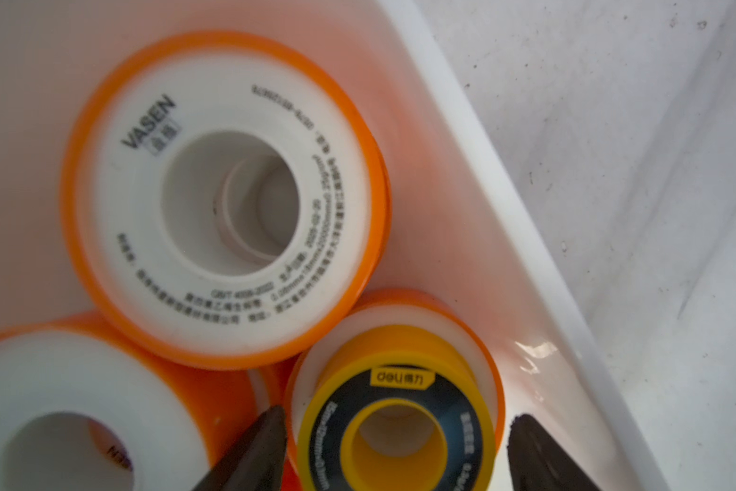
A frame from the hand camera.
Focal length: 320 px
camera to the printed orange spool at (237,106) distance pls
[millimeters] Just the number.
71

Does the printed orange spool at (237,106) surpass 100 millimeters in width?
no

From the camera, how far is the black-and-yellow sealing-tape spool at (464,455) in millimeters? Just the number.
90

What's the length of the vector from the plain orange spool at (61,380) to the printed orange spool at (237,106) in millimeters? Just the number.
72

Looking at this photo, what's the depth of the shallow white plastic storage box at (506,207) in millimeters? Just the number.
62

